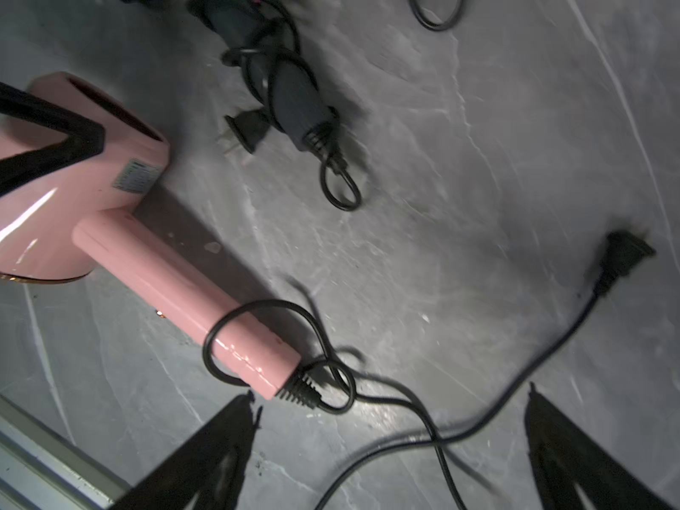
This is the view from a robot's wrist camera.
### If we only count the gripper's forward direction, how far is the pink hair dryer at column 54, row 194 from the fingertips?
9.5 cm

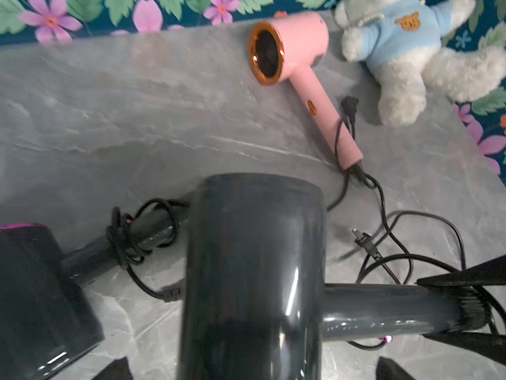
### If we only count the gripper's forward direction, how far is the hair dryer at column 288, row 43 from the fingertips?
36.4 cm

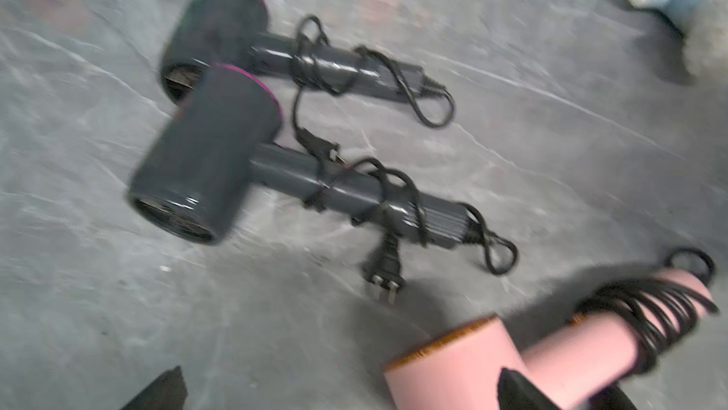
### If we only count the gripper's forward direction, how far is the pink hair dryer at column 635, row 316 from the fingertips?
8.8 cm

